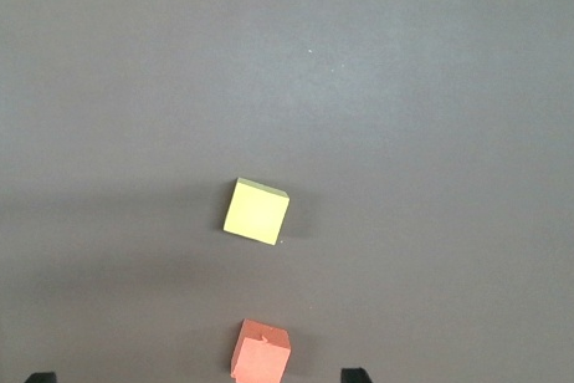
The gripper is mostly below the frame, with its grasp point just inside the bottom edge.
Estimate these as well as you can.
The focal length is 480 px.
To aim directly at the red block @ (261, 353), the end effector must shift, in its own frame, down.
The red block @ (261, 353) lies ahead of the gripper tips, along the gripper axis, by 40.2cm.
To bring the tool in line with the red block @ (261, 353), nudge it right.
